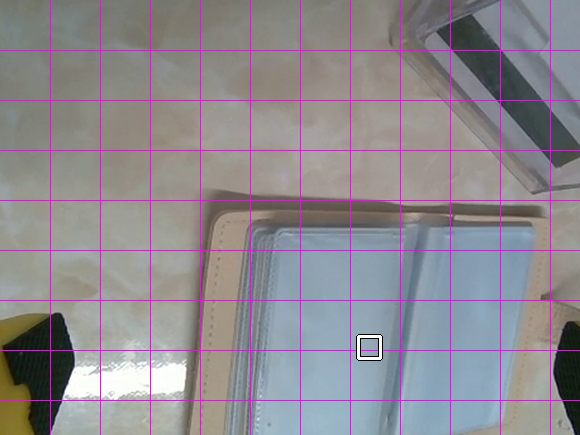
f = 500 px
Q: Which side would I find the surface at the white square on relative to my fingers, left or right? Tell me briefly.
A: Right!
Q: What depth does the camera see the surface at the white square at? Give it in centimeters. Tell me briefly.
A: The depth is 19.8 cm.
